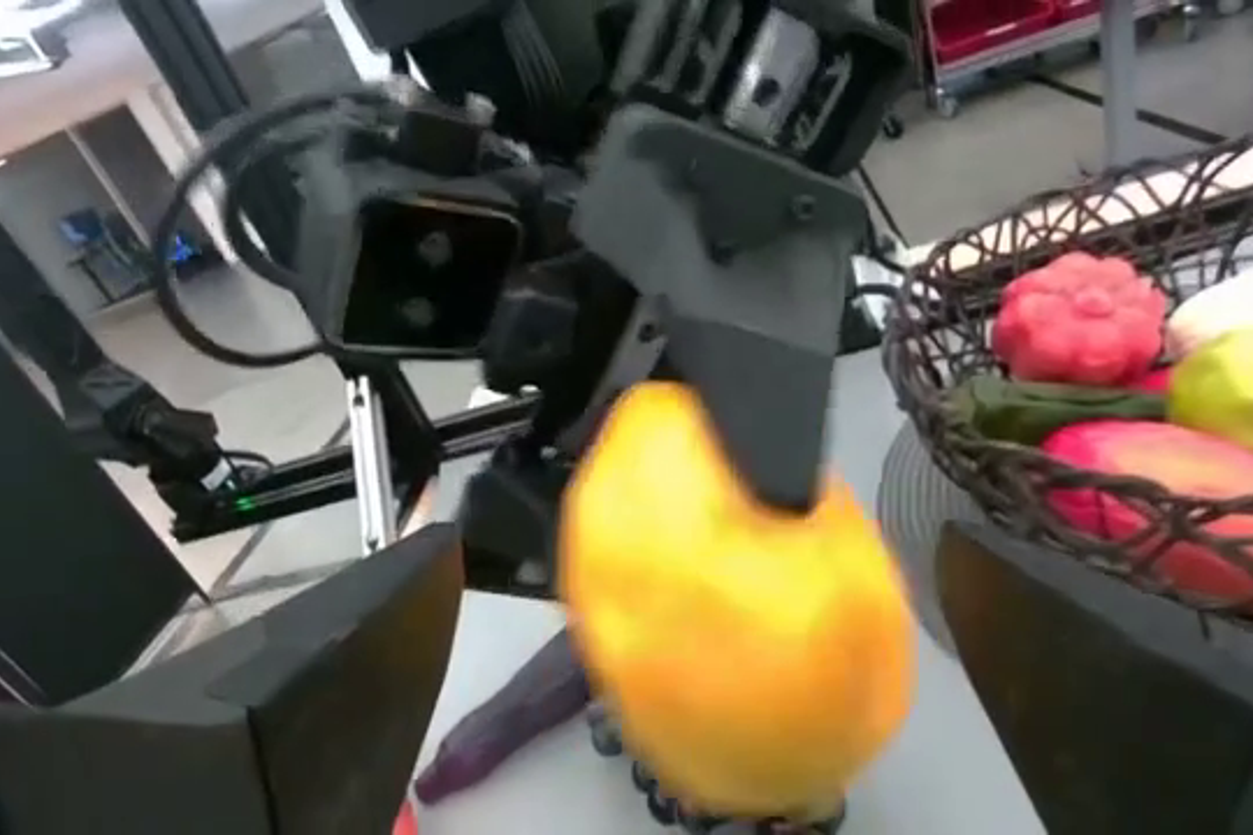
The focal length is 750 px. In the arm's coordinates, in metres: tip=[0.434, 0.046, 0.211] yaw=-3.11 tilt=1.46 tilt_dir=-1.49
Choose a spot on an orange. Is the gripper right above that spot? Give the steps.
Orange: at (739, 606)
Going straight down, the gripper lands at: (714, 589)
Offset right in the picture: about 0.003 m
Offset up in the picture: about -0.002 m
Picture right, in the arm's axes = (cos(yaw), sin(yaw)) = (cos(-3.11), sin(-3.11)) = (-1.000, -0.032)
Picture up, in the arm's axes = (-sin(yaw), cos(yaw)) = (0.032, -1.000)
Move = offset right * picture right + offset up * picture up = 0.003 * (-1.000, -0.032) + (-0.002) * (0.032, -1.000) = (-0.003, 0.002) m
New position = tip + move = (0.434, 0.046) + (-0.003, 0.002) = (0.431, 0.048) m
Distance to move = sqrt((-0.003)^2 + 0.002^2) = 0.004 m
Lined up (within 0.02 m)? 0.004 < 0.02, so yes
